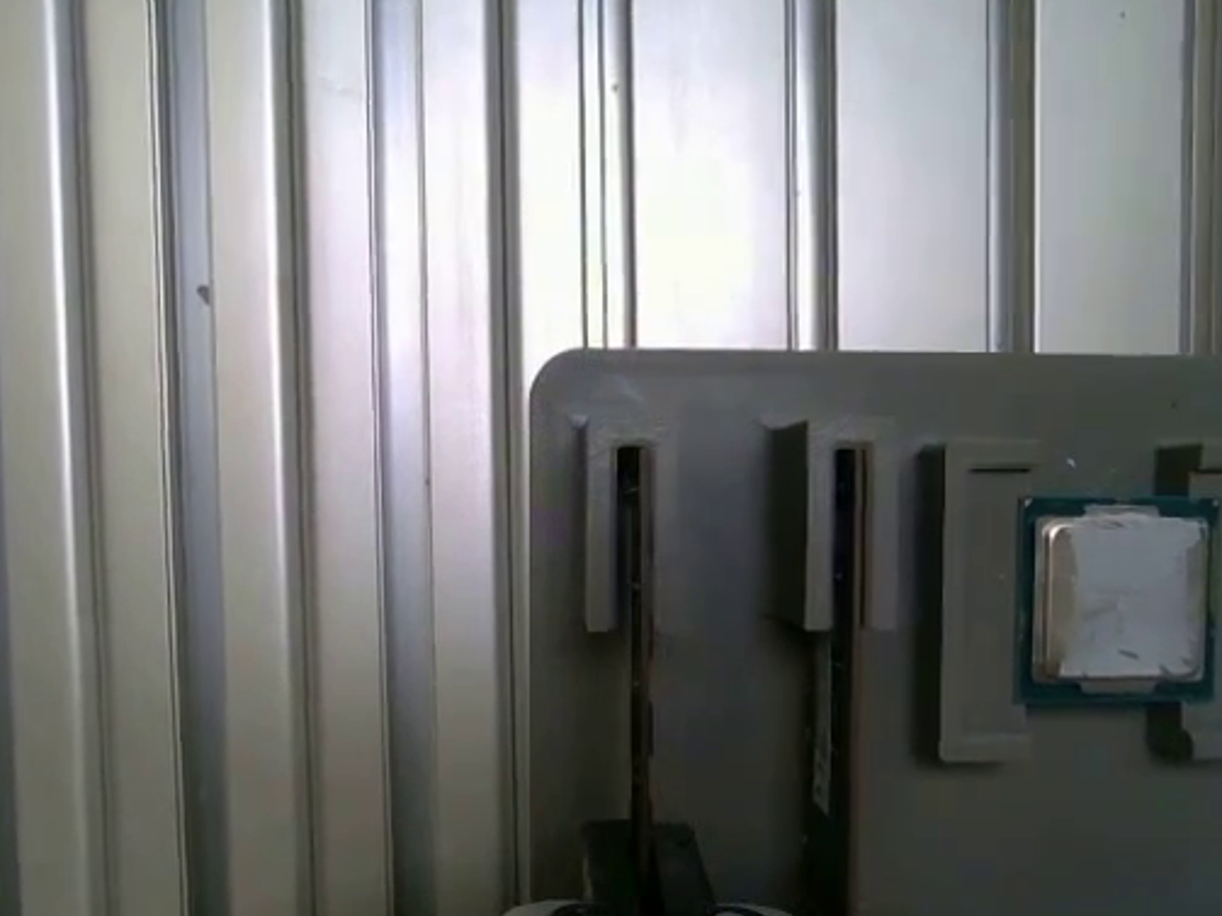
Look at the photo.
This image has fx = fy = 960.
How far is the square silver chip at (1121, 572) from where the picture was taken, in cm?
The square silver chip at (1121, 572) has a depth from the camera of 16.7 cm.
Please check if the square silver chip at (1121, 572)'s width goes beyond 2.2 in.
no
